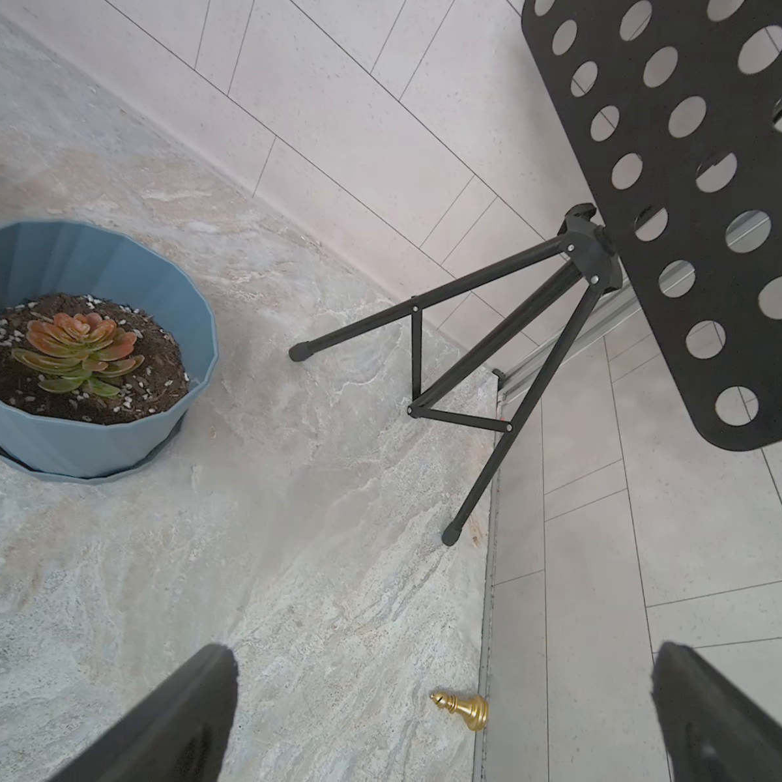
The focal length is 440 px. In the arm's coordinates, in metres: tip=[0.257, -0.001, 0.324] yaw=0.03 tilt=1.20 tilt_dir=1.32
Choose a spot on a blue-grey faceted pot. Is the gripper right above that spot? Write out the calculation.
Blue-grey faceted pot: pixel (19, 262)
Spot straight below the gripper: (170, 734)
Error right in the image ≈ -0.185 m
Error up in the image ≈ 0.223 m
Image right, in the arm's axes = (cos(yaw), sin(yaw)) = (cos(0.03), sin(0.03)) = (1.000, 0.030)
Image up, in the arm's axes = (-sin(yaw), cos(yaw)) = (-0.030, 1.000)
Move = error right * image right + error up * image up = -0.185 * (1.000, 0.030) + 0.223 * (-0.030, 1.000) = (-0.192, 0.217) m
Target = tip + move = (0.257, -0.001) + (-0.192, 0.217) = (0.065, 0.216) m
Length of the move = sqrt((-0.192)^2 + 0.217^2) = 0.290 m
Lined up (within 0.02 m)? 0.290 >= 0.02, so no
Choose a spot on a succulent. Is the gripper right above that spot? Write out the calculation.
Succulent: pixel (85, 346)
Spot straight below the gripper: (170, 734)
Error right in the image ≈ -0.135 m
Error up in the image ≈ 0.190 m
Image right, in the arm's axes = (cos(yaw), sin(yaw)) = (cos(0.03), sin(0.03)) = (1.000, 0.030)
Image up, in the arm's axes = (-sin(yaw), cos(yaw)) = (-0.030, 1.000)
Move = error right * image right + error up * image up = -0.135 * (1.000, 0.030) + 0.190 * (-0.030, 1.000) = (-0.141, 0.186) m
Target = tip + move = (0.257, -0.001) + (-0.141, 0.186) = (0.116, 0.185) m
Length of the move = sqrt((-0.141)^2 + 0.186^2) = 0.233 m
Lined up (within 0.02 m)? 0.233 >= 0.02, so no
